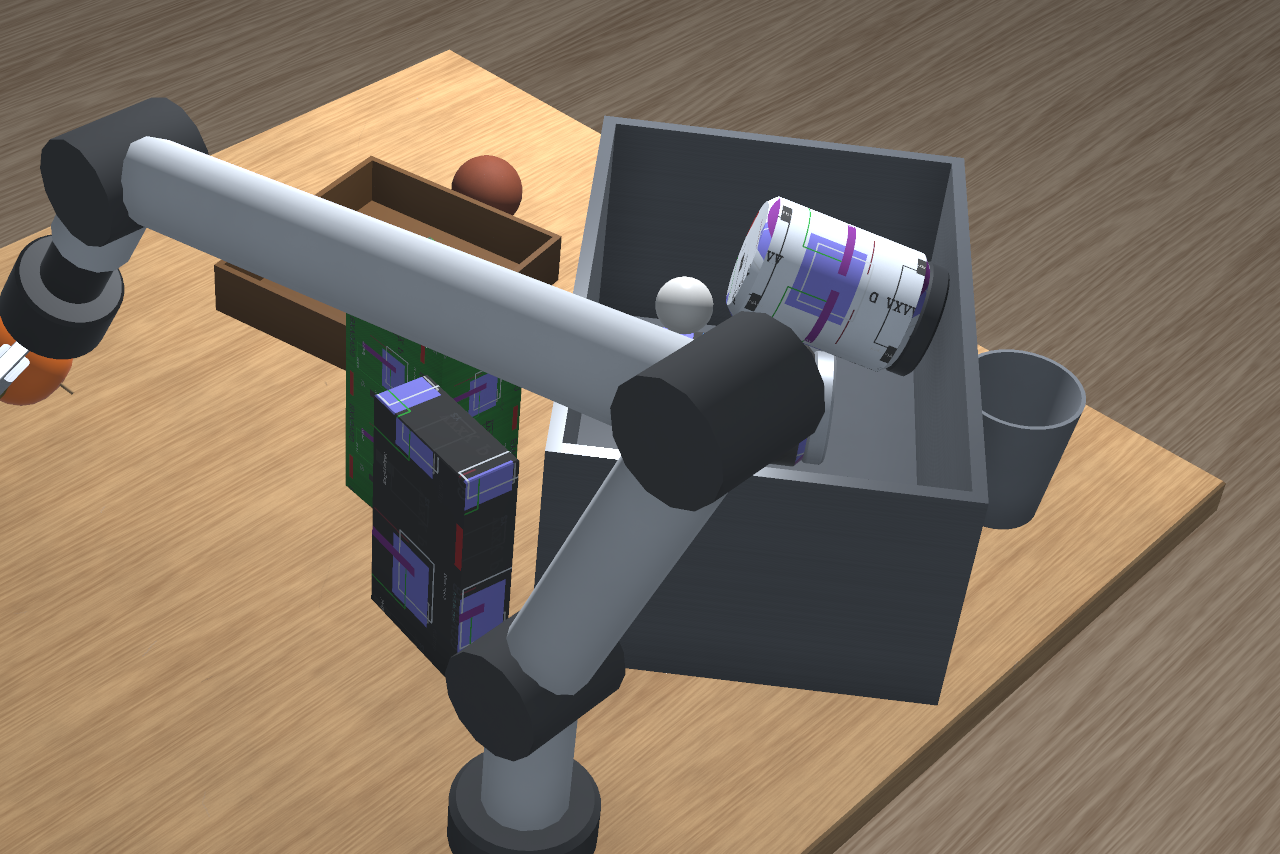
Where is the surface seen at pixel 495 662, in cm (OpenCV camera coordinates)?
(-7.5, 12.3, 113.4)

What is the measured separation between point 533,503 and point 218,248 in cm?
37.5

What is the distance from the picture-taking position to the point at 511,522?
1287 millimetres

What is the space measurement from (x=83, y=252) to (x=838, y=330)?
0.499 m

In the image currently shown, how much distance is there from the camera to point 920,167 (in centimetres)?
155.7

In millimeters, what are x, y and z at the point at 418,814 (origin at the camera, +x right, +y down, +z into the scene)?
(-129, 226, 1266)

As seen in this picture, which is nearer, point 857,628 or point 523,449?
point 857,628

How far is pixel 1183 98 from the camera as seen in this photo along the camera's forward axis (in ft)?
11.045

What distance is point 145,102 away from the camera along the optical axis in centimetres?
126.9

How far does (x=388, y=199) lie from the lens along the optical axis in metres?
1.738

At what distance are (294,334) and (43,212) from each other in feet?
4.572

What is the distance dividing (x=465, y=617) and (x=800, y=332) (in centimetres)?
32.6

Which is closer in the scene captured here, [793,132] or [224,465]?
[224,465]

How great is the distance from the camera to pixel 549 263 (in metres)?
1.666

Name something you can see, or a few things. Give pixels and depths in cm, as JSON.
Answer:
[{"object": "box", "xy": [440, 520], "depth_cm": 128.1}]

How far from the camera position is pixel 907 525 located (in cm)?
128.0

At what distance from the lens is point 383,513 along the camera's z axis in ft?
4.398
